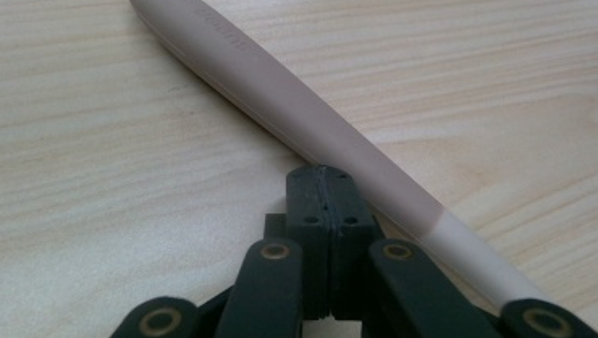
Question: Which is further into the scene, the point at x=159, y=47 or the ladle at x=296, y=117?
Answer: the point at x=159, y=47

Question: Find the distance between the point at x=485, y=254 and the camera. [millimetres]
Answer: 94 millimetres

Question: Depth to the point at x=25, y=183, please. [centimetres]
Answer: 10.3 centimetres

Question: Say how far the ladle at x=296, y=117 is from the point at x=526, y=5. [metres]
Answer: 0.152 metres

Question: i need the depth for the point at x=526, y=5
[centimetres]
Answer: 17.5 centimetres

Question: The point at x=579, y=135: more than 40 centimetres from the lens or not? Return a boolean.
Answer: false

